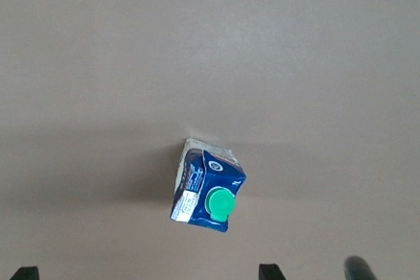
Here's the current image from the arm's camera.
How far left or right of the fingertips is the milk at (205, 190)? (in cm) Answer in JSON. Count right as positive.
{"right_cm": 4.8}

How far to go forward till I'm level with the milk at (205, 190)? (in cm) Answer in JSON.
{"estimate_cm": 24.8}

